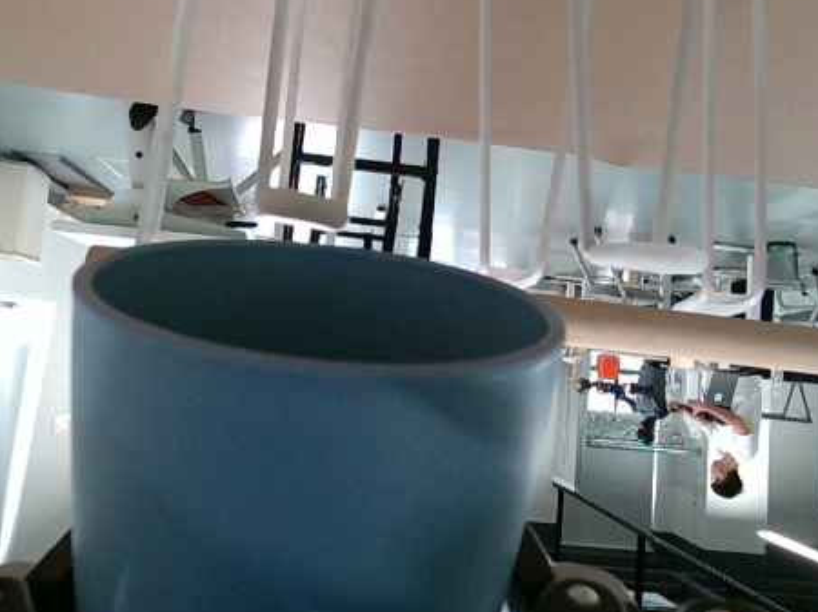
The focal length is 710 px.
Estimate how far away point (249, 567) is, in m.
0.08
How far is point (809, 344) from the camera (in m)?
0.20
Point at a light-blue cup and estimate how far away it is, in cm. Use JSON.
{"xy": [308, 424], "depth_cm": 7.7}
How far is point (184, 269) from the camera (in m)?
0.13
